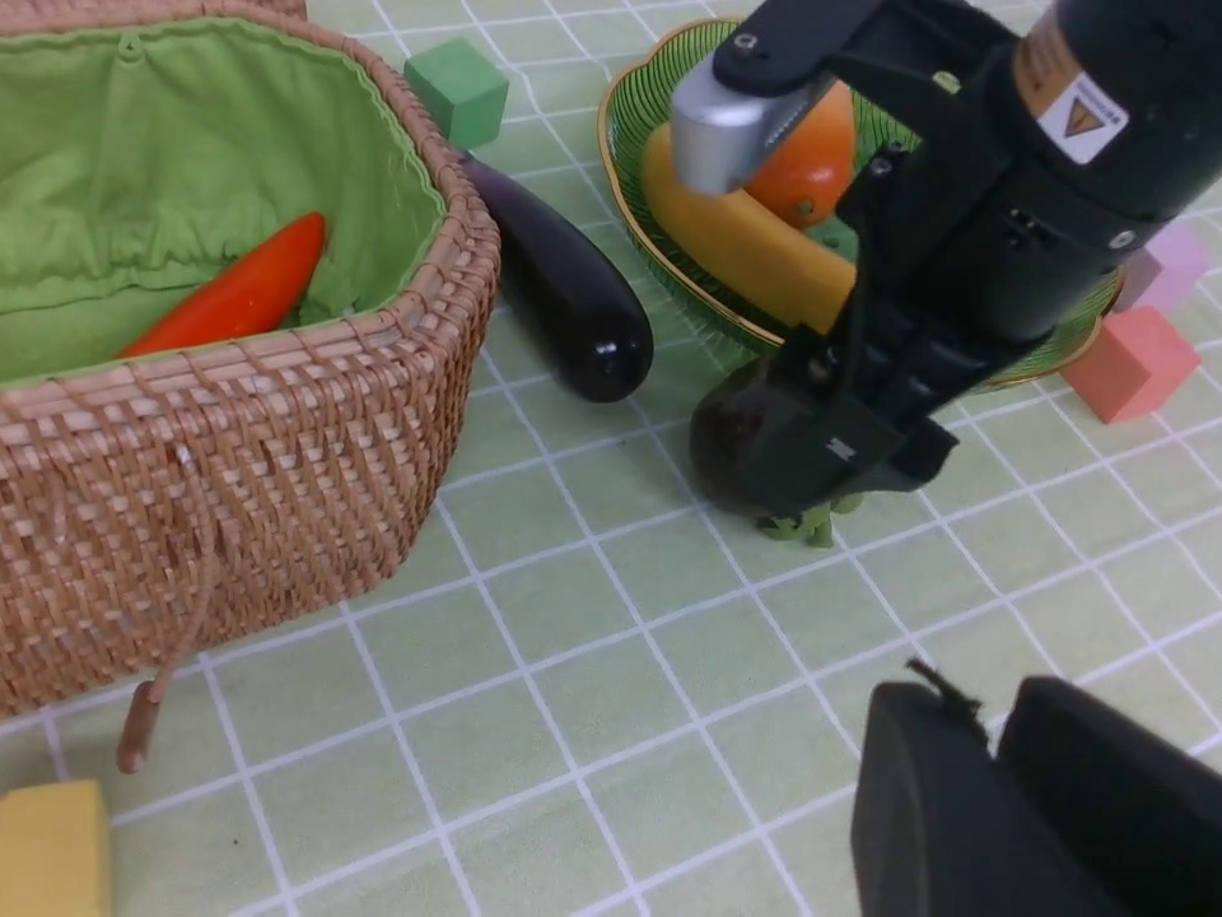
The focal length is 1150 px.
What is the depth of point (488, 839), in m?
0.355
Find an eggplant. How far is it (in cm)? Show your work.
Position in the image: (561, 287)
Endpoints: (516, 290), (595, 246)
Apparent size = sqrt((595 - 516)^2 + (290 - 246)^2) = 90 px
True size ≈ 3.7 cm
Depth = focal length * true size / apparent size = 1150 * 3.7 / 90 = 47.3 cm
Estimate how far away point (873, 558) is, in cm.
45.6
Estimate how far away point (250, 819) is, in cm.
34.4
